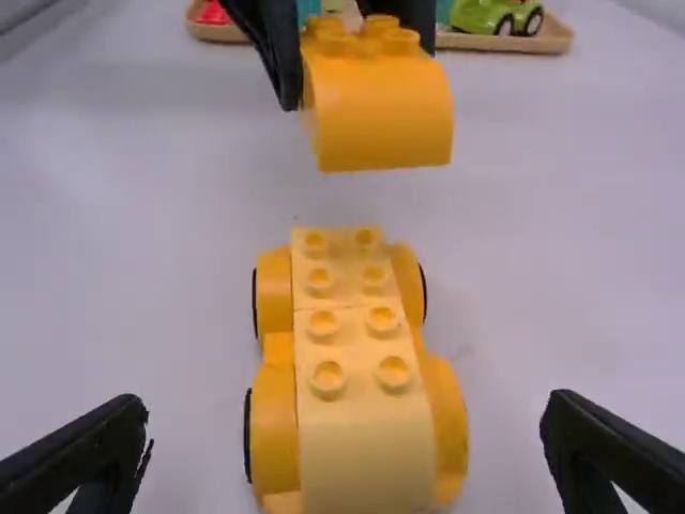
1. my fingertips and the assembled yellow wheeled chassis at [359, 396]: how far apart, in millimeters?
About 6 millimeters from the assembled yellow wheeled chassis at [359, 396].
